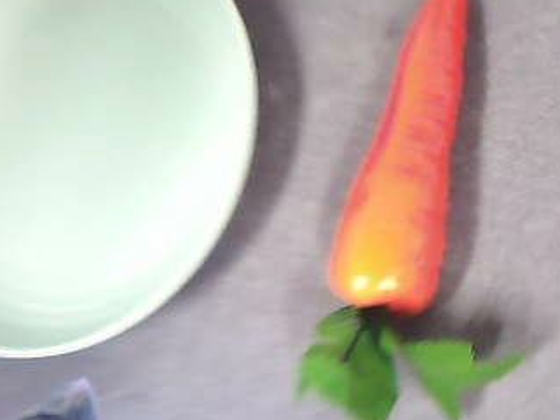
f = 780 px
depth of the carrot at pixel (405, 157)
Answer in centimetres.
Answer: 28.7 centimetres
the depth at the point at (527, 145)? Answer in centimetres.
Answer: 29.8 centimetres
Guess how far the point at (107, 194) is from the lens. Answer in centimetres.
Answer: 36.4 centimetres
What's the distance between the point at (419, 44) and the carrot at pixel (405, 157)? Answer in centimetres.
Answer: 4.9 centimetres
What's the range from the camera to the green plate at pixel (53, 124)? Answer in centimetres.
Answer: 38.2 centimetres
